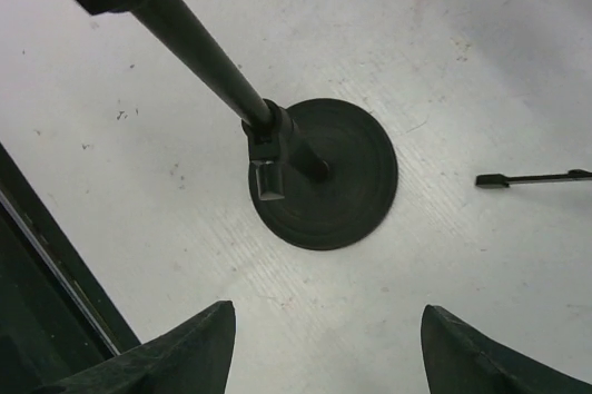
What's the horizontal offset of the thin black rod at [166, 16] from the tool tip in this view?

3.8 cm left

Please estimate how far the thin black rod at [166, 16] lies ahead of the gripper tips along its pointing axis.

2.9 cm

